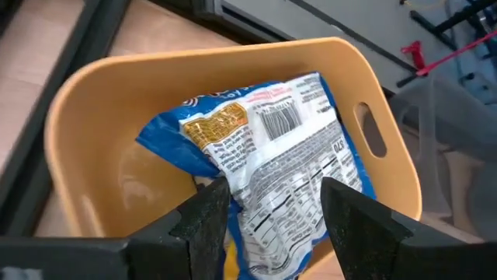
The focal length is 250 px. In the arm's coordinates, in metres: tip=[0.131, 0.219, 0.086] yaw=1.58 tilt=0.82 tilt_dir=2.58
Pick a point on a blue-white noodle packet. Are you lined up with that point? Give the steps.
Blue-white noodle packet: pixel (287, 156)
Spot straight below the gripper: (254, 191)
Offset right in the picture ≈ 0.022 m
Offset up in the picture ≈ 0.022 m
Picture right, in the arm's axes = (cos(yaw), sin(yaw)) = (cos(1.58), sin(1.58)) = (-0.009, 1.000)
Picture up, in the arm's axes = (-sin(yaw), cos(yaw)) = (-1.000, -0.009)
Move = offset right · picture right + offset up · picture up = 0.022 · (-0.009, 1.000) + 0.022 · (-1.000, -0.009) = (-0.022, 0.022) m
Target = tip + move = (0.131, 0.219) + (-0.022, 0.022) = (0.109, 0.241) m
Distance to move = √((-0.022)² + 0.022²) = 0.031 m
Lined up (within 0.02 m)? 0.031 ≥ 0.02, so no
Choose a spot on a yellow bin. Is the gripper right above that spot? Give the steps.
Yellow bin: pixel (77, 101)
Spot straight below the gripper: (254, 191)
Offset right in the picture ≈ -0.079 m
Offset up in the picture ≈ 0.032 m
Picture right, in the arm's axes = (cos(yaw), sin(yaw)) = (cos(1.58), sin(1.58)) = (-0.009, 1.000)
Picture up, in the arm's axes = (-sin(yaw), cos(yaw)) = (-1.000, -0.009)
Move = offset right · picture right + offset up · picture up = -0.079 · (-0.009, 1.000) + 0.032 · (-1.000, -0.009) = (-0.031, -0.079) m
Target = tip + move = (0.131, 0.219) + (-0.031, -0.079) = (0.100, 0.140) m
Distance to move = √((-0.031)² + (-0.079)²) = 0.085 m
Lined up (within 0.02 m)? 0.085 ≥ 0.02, so no
